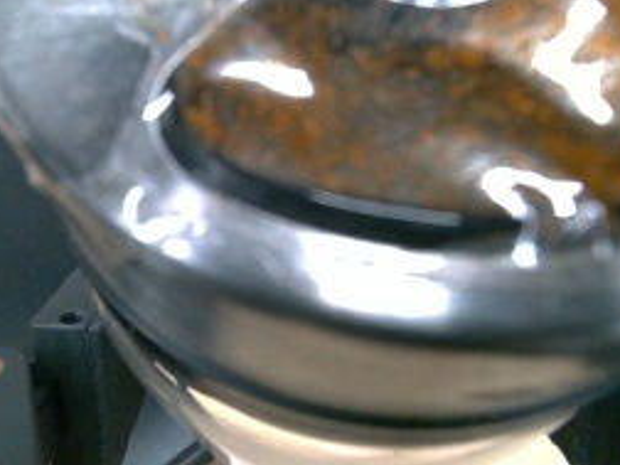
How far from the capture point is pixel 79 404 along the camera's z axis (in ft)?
0.217

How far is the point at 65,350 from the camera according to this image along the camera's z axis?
2.57 inches

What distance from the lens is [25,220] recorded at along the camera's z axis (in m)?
0.184

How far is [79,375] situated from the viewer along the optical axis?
0.216ft

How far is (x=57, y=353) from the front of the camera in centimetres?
6.5
